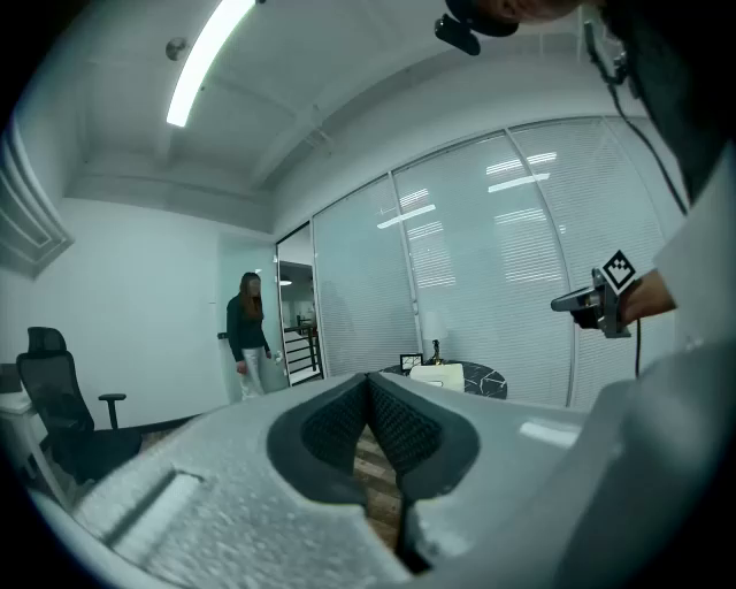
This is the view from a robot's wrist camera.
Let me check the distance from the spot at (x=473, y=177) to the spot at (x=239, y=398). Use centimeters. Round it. Approximately 330 cm
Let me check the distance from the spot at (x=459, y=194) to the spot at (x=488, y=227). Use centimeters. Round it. Approximately 33 cm
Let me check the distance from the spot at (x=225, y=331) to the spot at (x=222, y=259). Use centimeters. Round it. Approximately 92 cm
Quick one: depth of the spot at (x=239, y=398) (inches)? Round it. Approximately 66 in
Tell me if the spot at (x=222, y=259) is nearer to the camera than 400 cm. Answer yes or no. Yes
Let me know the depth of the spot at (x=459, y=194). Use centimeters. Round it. Approximately 112 cm
